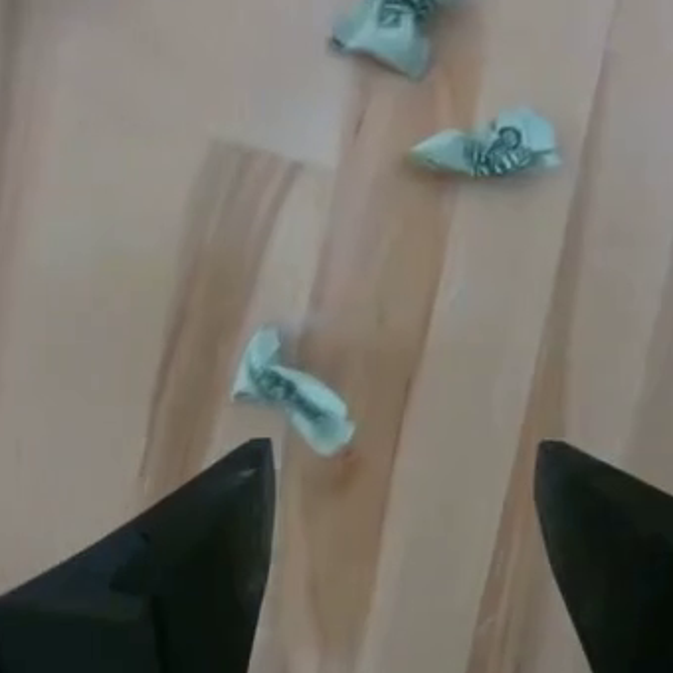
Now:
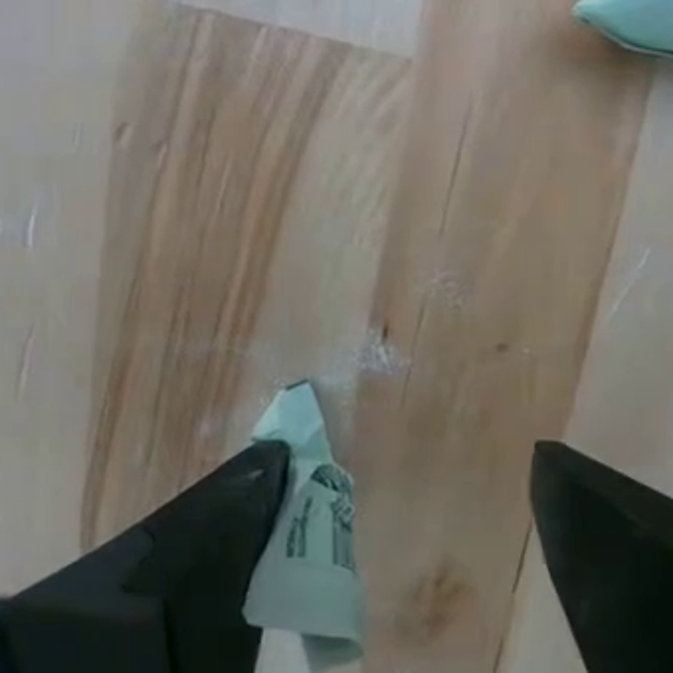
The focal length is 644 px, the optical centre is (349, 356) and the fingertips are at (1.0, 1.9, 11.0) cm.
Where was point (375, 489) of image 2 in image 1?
[310, 391]
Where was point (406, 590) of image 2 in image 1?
[327, 458]
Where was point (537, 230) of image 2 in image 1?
[398, 259]
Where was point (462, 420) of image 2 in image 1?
[359, 358]
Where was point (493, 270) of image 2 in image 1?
[375, 279]
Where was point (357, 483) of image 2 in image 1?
[299, 383]
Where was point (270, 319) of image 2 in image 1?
[258, 293]
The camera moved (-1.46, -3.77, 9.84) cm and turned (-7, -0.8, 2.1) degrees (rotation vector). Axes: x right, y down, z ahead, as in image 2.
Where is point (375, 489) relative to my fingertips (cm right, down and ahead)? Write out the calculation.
In image 1: (310, 391)
Lens distortion: small
Corrected for the turn = (310, 391) rotated by (7, 0.8, -2.1) degrees = (319, 313)
Shift in y = 313 - 489 = -176 px
Pixels from centre = 313 - 356 = -43 px
Depth = (focal length * move down - pixels from centre * move ahead) / shift = (644 * (-3.77) - (-43) * 9.84) / (-176) = (-2427.88 - (-423.12)) / (-176) = -2004.76 / (-176) = 11.4 cm
Right of the camera = (x - centre x) * depth / focal length = (375 - 349) * 11.4 / 644 = 0.5 cm
Down from the camera = (y - centre y) * depth / focal length = (489 - 356) * 11.4 / 644 = 2.4 cm
Offset = (right, down, depth) - fingertips = (0.5, 2.4, 11.4) - (1.0, 1.9, 11.0) = (-0.5, 0.5, 0.4) cm
Between the fingers? yes
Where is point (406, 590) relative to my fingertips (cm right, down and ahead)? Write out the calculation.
In image 1: (327, 458)
Lens distortion: small
Corrected for the turn = (327, 458) rotated by (7, 0.8, -2.1) degrees = (338, 379)
Shift in y = 379 - 590 = -211 px
Pixels from centre = 379 - 356 = 23 px
Depth = (focal length * move down - pixels from centre * move ahead) / shift = (644 * (-3.77) - 23 * 9.84) / (-211) = (-2427.88 - 226.32) / (-211) = -2654.2 / (-211) = 12.6 cm
Right of the camera = (x - centre x) * depth / focal length = (406 - 349) * 12.6 / 644 = 1.1 cm
Down from the camera = (y - centre y) * depth / focal length = (590 - 356) * 12.6 / 644 = 4.6 cm
Offset = (right, down, depth) - fingertips = (1.1, 4.6, 12.6) - (1.0, 1.9, 11.0) = (0.1, 2.7, 1.6) cm
Between the fingers? no
